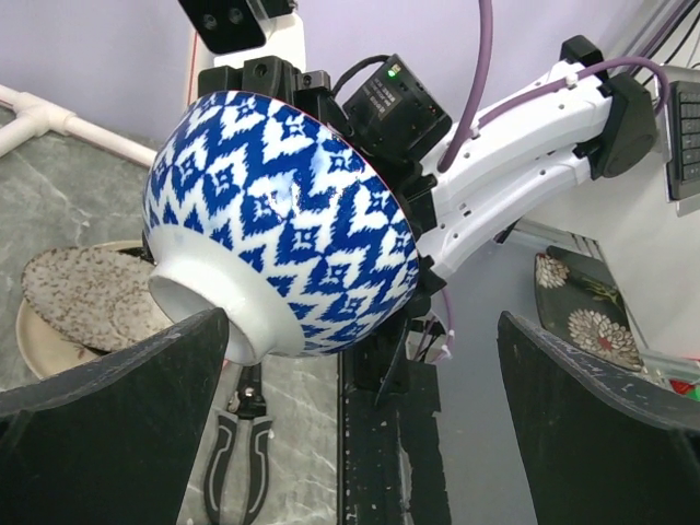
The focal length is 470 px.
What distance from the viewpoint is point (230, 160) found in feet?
0.495

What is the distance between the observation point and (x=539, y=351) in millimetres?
109

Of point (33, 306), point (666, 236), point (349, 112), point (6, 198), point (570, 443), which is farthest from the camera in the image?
point (666, 236)

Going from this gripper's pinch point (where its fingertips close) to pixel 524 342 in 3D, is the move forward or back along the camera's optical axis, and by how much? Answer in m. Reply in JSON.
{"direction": "back", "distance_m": 0.029}

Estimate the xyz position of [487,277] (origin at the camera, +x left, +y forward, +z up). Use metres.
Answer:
(-0.231, 0.779, -0.025)

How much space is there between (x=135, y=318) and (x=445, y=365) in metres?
0.379

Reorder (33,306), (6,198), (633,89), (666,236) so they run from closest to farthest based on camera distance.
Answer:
(633,89), (33,306), (6,198), (666,236)

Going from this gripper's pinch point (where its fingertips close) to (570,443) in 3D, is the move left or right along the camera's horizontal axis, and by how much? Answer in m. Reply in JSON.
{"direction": "right", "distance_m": 0.040}

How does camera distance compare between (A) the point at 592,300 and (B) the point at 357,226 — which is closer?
(B) the point at 357,226

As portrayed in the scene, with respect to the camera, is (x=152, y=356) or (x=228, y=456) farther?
(x=228, y=456)

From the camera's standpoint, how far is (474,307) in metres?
0.716

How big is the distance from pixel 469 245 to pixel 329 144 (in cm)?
36.8

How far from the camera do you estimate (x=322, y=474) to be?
0.479 meters

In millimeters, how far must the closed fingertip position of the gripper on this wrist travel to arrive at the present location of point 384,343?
437

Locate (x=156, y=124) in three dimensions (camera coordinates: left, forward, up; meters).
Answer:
(0.292, 0.734, 0.210)

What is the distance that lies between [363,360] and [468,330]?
0.192 m

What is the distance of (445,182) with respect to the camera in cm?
38.9

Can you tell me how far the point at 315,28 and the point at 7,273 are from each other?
0.457m

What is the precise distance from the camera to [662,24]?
59.3cm

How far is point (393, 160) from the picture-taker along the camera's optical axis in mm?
336

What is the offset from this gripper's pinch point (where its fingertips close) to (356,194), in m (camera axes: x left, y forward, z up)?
(0.001, 0.002, 0.040)

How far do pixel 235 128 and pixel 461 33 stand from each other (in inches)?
22.24

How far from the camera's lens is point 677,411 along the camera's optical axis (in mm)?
69

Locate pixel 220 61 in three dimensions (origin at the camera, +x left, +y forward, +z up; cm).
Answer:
(7.9, 29.4, 12.3)

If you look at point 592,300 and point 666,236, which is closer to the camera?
point 592,300

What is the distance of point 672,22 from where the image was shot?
585 mm

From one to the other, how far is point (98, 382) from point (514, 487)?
1.848 feet
